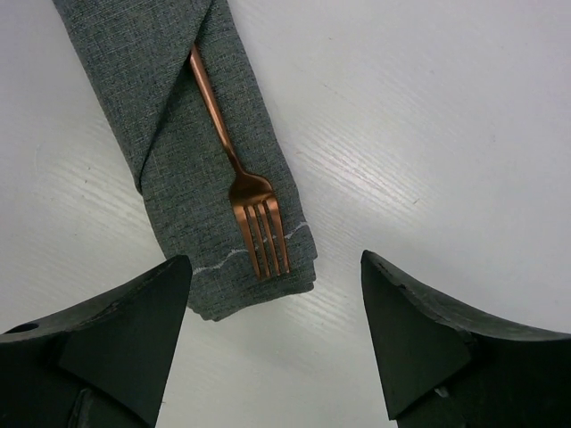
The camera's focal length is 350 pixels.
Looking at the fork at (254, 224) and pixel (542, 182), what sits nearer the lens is the fork at (254, 224).
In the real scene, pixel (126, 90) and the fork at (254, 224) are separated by 100 mm, point to point.
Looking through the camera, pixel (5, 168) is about 208 mm away.
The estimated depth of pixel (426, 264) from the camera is 250 mm.
